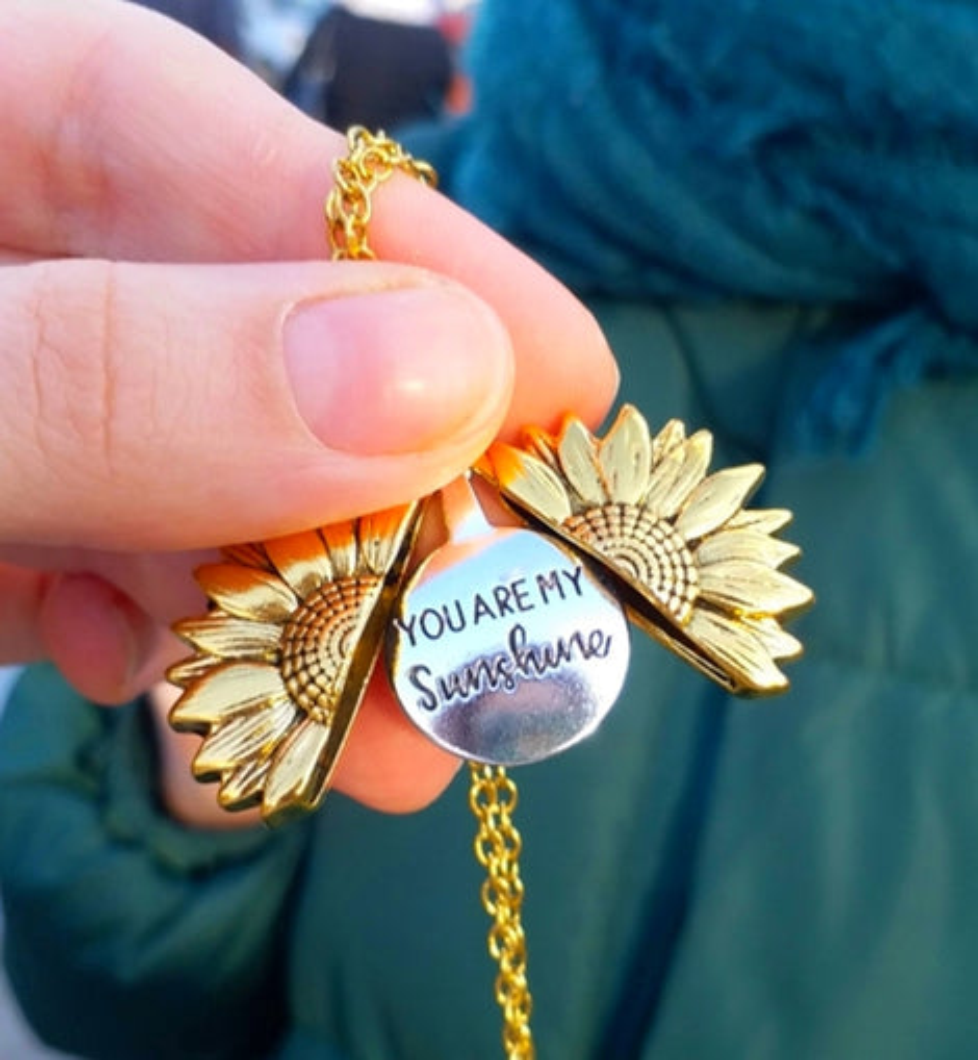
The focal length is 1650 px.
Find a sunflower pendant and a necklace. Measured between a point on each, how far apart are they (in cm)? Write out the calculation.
Sunflower pendant: pixel (668, 540), depth ≈ 11.9 cm
Necklace: pixel (481, 611), depth ≈ 11.5 cm
Offset across the image ≈ 1.4 cm
Depth offset = 11.9 - 11.5 = 0.4 cm
Straight-line distance = √(offset across the image² + depth offset²) = √(1.4² + 0.4²) = 1.5 cm
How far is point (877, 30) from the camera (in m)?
0.148
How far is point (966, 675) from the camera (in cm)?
15.5
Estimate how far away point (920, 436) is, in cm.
16.4
